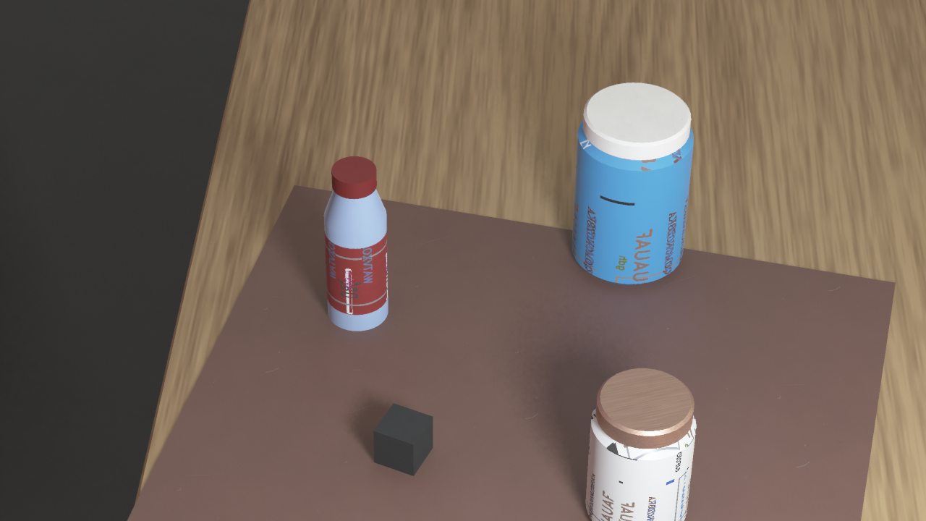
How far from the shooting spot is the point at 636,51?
5.836ft

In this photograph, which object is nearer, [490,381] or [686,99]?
[490,381]

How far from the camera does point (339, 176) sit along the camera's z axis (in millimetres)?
1442

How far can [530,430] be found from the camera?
1.439 meters

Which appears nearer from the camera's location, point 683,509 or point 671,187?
point 683,509

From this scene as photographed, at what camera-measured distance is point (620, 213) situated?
4.938ft

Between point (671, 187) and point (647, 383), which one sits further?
point (671, 187)

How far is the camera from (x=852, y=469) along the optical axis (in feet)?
4.640

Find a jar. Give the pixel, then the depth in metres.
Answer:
(631, 183), 1.486 metres

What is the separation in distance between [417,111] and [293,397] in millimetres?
336

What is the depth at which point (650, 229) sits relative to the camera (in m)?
1.514

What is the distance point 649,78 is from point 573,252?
24.1 centimetres

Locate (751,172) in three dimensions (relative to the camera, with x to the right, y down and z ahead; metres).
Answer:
(0.219, -0.067, 1.656)

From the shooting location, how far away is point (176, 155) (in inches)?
104.76

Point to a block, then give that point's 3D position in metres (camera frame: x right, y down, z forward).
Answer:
[403,439], at (-0.038, 0.114, 1.391)

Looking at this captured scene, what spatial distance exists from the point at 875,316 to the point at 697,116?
0.259 metres

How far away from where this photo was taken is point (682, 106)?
1502mm

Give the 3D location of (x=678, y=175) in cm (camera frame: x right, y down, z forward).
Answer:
(14.9, -5.8, 149.7)

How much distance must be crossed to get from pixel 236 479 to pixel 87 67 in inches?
58.73
